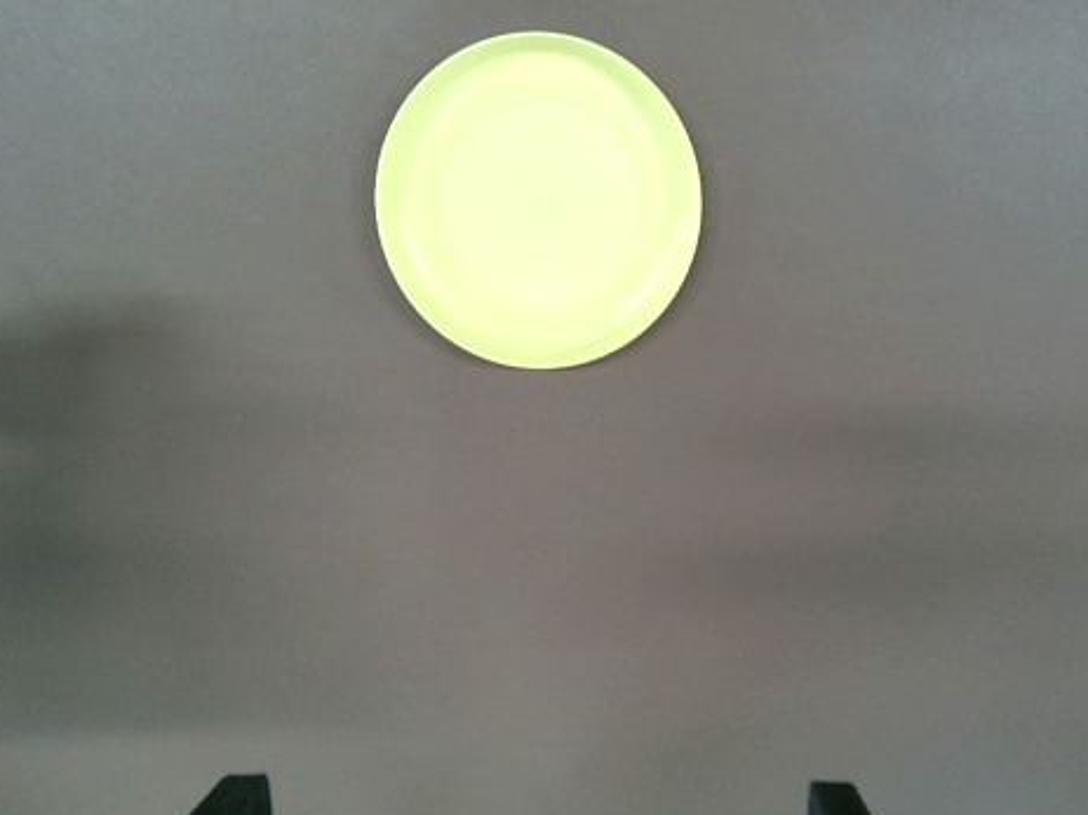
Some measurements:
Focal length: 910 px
The yellow plate: how wide? [centimeters]

approximately 18.4 cm

How far from the camera would you say the yellow plate is? [centimeters]

approximately 52.4 cm

